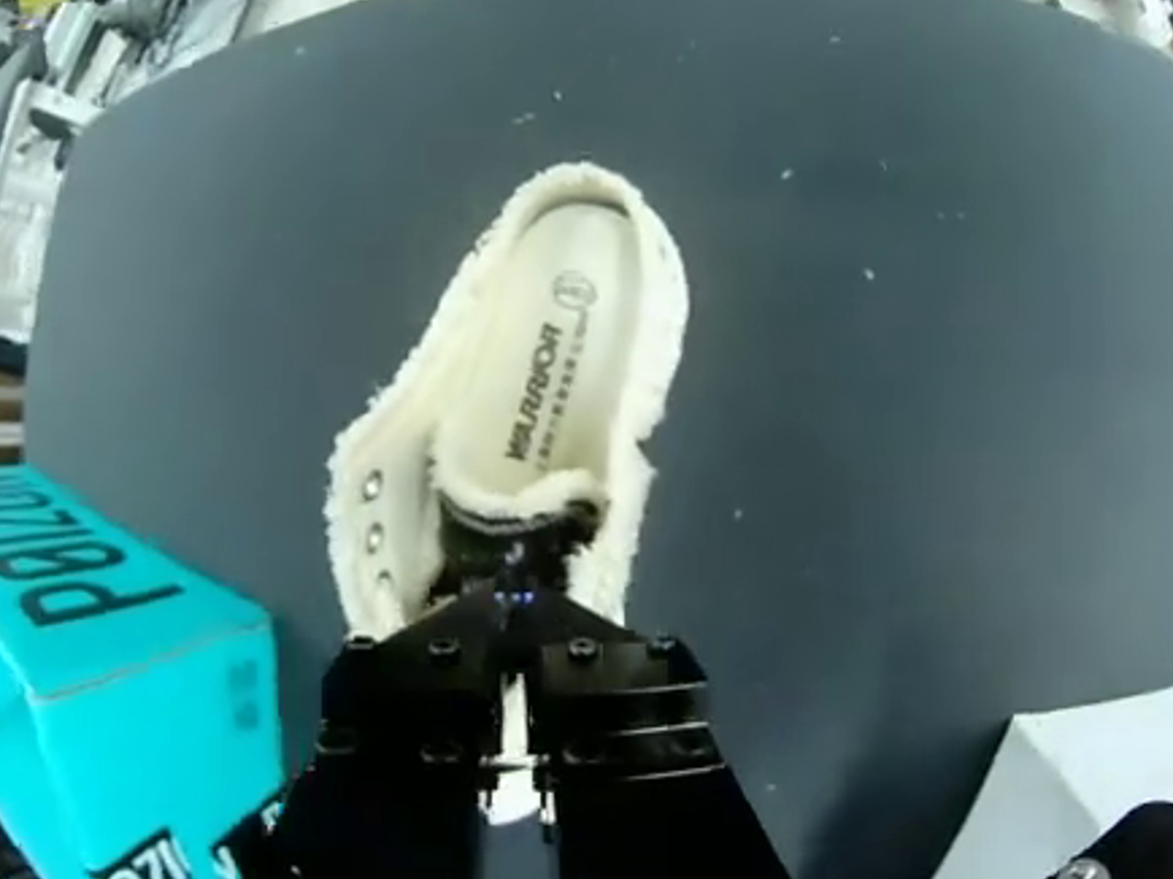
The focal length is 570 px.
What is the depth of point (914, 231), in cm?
18.2
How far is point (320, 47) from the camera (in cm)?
30.2
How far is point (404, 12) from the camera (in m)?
0.279
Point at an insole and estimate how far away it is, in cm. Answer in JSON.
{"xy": [558, 277], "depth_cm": 19.8}
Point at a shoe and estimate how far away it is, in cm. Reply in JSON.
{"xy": [582, 331], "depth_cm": 19.4}
